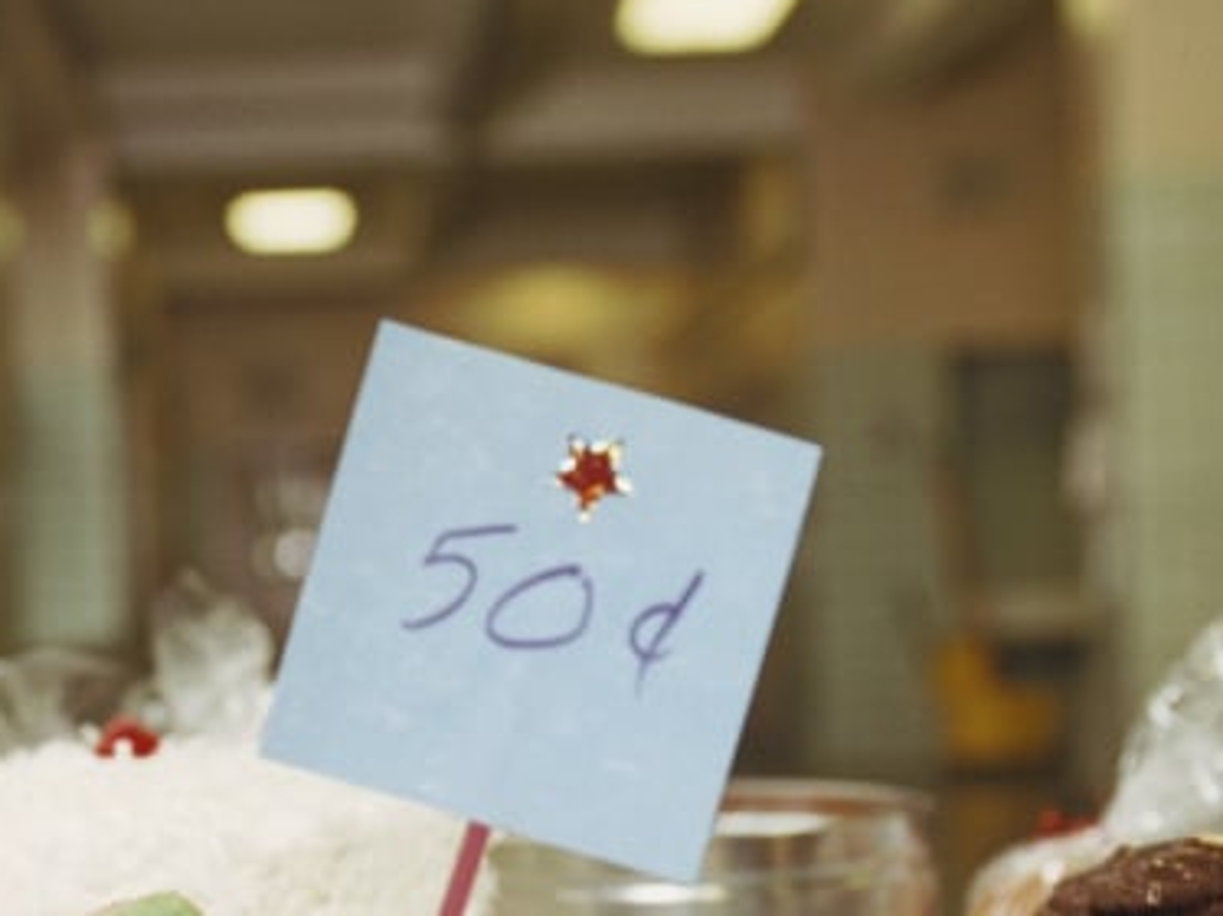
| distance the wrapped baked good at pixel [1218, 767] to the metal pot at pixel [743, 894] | 0.161 m. |
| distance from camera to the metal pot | 0.832 m. |
